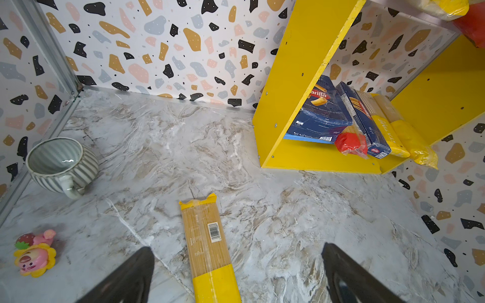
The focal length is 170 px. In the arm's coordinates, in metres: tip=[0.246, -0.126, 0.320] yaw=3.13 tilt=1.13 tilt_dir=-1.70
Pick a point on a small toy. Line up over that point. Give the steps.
Small toy: pixel (38, 264)
Spot straight below the gripper: (199, 287)
Offset right in the picture ≈ -0.267 m
Offset up in the picture ≈ 0.029 m
Picture right, in the arm's axes = (cos(yaw), sin(yaw)) = (cos(3.13), sin(3.13)) = (-1.000, 0.012)
Picture up, in the arm's axes = (-sin(yaw), cos(yaw)) = (-0.012, -1.000)
Move = offset right * picture right + offset up * picture up = -0.267 * (-1.000, 0.012) + 0.029 * (-0.012, -1.000) = (0.267, -0.032) m
New position = tip + move = (0.246, -0.126) + (0.267, -0.032) = (0.513, -0.158) m
Distance to move = sqrt(0.267^2 + (-0.032)^2) = 0.269 m
Already lined up (within 0.02 m)? 0.269 >= 0.02, so no
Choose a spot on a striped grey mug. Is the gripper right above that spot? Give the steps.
Striped grey mug: pixel (76, 164)
Spot straight below the gripper: (199, 287)
Offset right in the picture ≈ -0.262 m
Offset up in the picture ≈ 0.180 m
Picture right, in the arm's axes = (cos(yaw), sin(yaw)) = (cos(3.13), sin(3.13)) = (-1.000, 0.012)
Picture up, in the arm's axes = (-sin(yaw), cos(yaw)) = (-0.012, -1.000)
Move = offset right * picture right + offset up * picture up = -0.262 * (-1.000, 0.012) + 0.180 * (-0.012, -1.000) = (0.260, -0.183) m
New position = tip + move = (0.246, -0.126) + (0.260, -0.183) = (0.506, -0.309) m
Distance to move = sqrt(0.260^2 + (-0.183)^2) = 0.318 m
Lined up (within 0.02 m)? 0.318 >= 0.02, so no
